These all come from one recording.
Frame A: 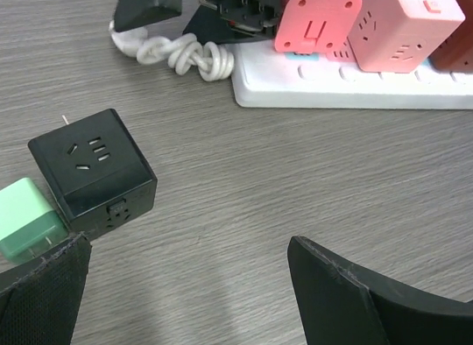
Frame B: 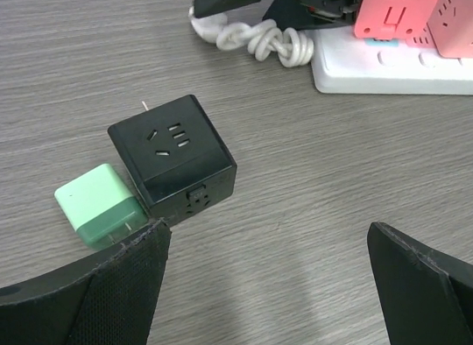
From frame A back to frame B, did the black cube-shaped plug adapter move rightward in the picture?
Yes
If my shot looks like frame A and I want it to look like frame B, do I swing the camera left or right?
Left
